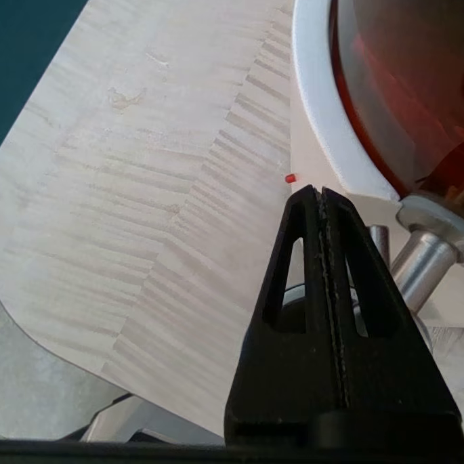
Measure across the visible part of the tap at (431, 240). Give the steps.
Physical size: about 2.5 cm
Endpoints: (405, 197), (449, 269)
Size in the image = sqrt((449 - 405)^2 + (269 - 197)^2) = 84 px
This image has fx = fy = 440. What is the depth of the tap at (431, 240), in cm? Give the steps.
Distance from the camera = focal length * physical size / size in the image = 440 * 2.5 / 84 = 13.1 cm
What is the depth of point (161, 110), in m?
0.403
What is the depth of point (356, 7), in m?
0.132
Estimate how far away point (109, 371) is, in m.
0.359
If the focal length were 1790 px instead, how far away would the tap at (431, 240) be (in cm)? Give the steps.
Distance from the camera = focal length * physical size / size in the image = 1790 * 2.5 / 84 = 53.3 cm
